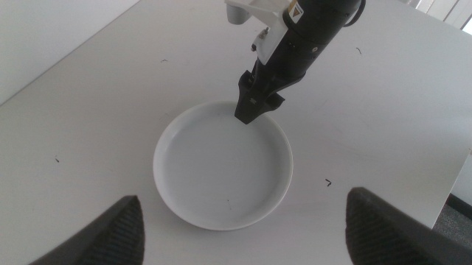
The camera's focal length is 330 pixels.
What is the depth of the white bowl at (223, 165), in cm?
46.7
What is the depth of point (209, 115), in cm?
52.6
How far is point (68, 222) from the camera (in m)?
0.45
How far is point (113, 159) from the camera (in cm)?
49.4
